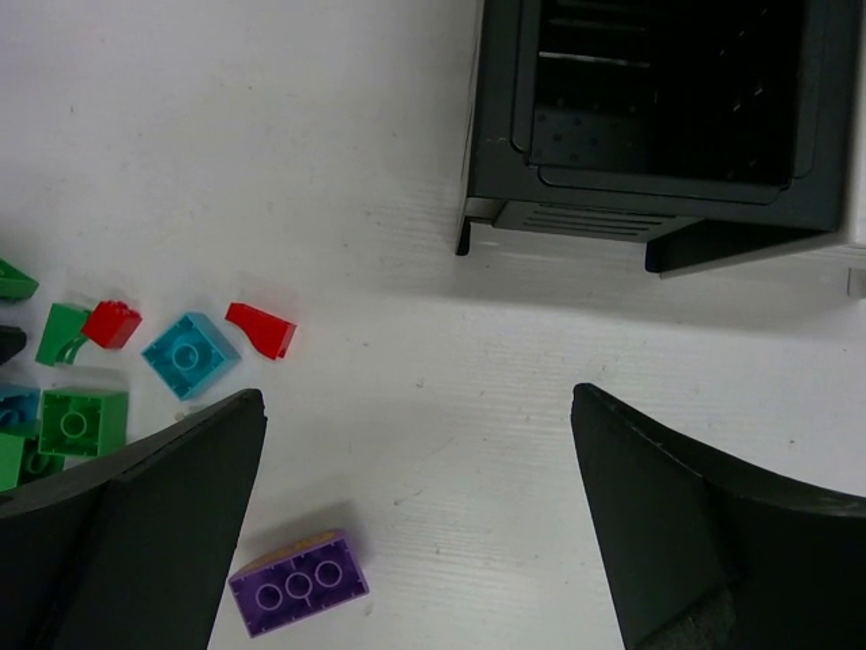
Determine the distance from the black bin at column 650, row 122 to the purple brick at column 299, row 584. (in cm) Reply in plain English. The distance of the black bin from the purple brick at column 299, row 584 is about 28.4 cm.
how far apart the teal brick at column 191, row 355 and the small red slope at column 260, row 329
(in cm) Reply in plain English. As the crow flies, the teal brick at column 191, row 355 to the small red slope is 3.8 cm.
For my lab report, what is the width of the teal brick at column 191, row 355 in cm? Reply in plain English. The width across the teal brick at column 191, row 355 works out to 3.5 cm.
